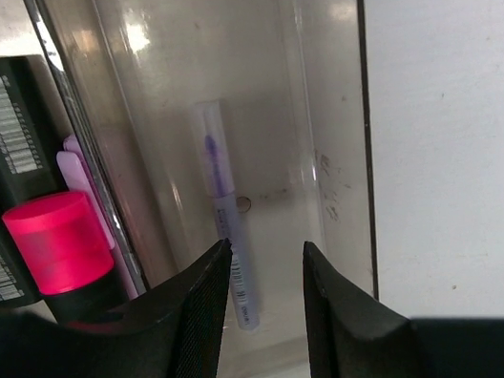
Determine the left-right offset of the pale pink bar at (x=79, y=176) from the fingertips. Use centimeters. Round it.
7 cm left
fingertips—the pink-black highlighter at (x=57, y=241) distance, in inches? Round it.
approx. 3 in
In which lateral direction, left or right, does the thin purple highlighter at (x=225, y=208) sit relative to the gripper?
left
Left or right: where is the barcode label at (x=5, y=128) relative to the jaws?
left
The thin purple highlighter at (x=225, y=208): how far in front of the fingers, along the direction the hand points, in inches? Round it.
approx. 1 in
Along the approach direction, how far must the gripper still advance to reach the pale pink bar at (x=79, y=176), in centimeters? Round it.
approx. 1 cm
